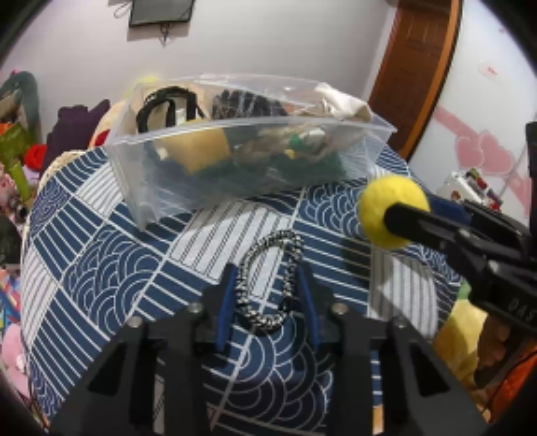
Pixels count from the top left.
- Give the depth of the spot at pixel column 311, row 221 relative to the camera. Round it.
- 7 in.
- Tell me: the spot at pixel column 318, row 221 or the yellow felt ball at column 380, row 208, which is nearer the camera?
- The yellow felt ball at column 380, row 208.
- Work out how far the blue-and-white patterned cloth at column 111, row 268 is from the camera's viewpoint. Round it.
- 4 in.
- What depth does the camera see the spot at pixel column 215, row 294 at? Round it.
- 3 in.
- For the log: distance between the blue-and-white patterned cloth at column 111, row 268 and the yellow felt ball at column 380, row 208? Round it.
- 7 in.
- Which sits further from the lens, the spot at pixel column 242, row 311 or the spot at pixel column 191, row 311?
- The spot at pixel column 242, row 311.
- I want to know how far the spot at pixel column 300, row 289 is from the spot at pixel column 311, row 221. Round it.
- 3 in.
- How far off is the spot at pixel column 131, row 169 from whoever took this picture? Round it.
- 4 in.
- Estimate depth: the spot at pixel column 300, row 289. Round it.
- 4 in.
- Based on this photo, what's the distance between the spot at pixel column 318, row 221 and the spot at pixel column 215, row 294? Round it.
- 4 in.
